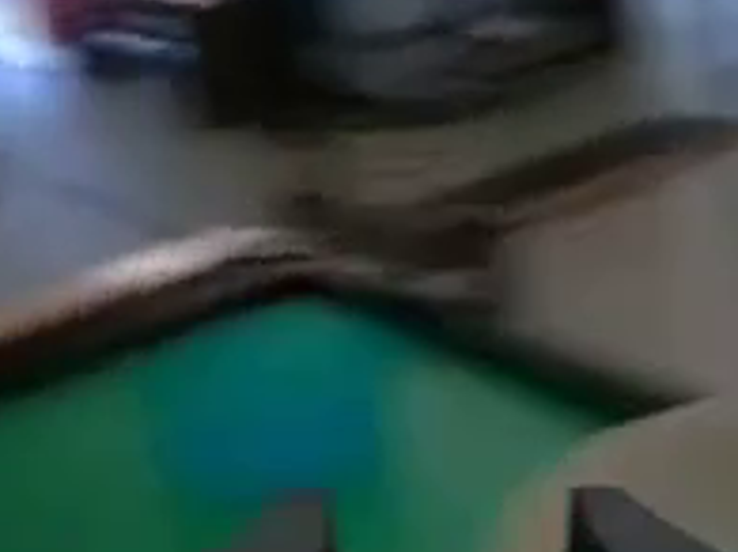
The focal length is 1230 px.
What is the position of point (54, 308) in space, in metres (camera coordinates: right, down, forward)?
(-0.204, 0.021, 0.793)

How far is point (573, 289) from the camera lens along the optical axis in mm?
2897

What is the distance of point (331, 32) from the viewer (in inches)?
181.99

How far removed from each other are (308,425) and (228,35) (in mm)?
4059

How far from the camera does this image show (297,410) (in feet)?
2.019

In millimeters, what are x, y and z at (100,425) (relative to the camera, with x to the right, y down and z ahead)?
(-141, 78, 636)

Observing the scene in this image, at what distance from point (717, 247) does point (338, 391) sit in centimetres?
251.5

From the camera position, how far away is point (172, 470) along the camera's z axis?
0.574m

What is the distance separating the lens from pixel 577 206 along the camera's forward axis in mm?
3469

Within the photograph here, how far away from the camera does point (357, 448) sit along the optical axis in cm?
56.3

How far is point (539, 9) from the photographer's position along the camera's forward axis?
4586 mm

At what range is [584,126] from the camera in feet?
13.549

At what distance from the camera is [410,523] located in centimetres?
49.7

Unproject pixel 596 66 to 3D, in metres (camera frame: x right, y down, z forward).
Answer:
(0.834, -0.775, 4.642)
